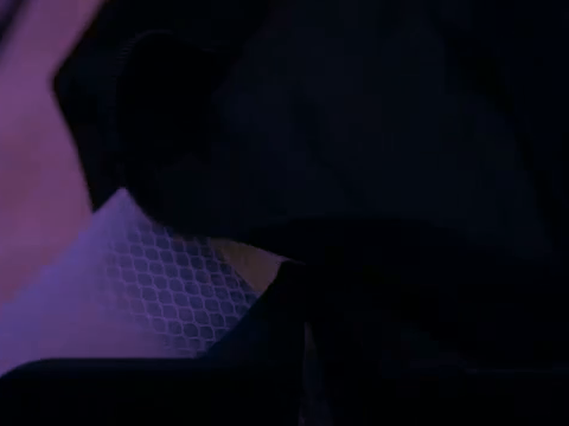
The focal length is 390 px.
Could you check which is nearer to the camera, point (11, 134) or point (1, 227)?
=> Point (1, 227)
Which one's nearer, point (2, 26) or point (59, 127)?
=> Point (59, 127)
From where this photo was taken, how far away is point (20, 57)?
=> 24.8 centimetres
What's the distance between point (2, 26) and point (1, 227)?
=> 18.6 centimetres
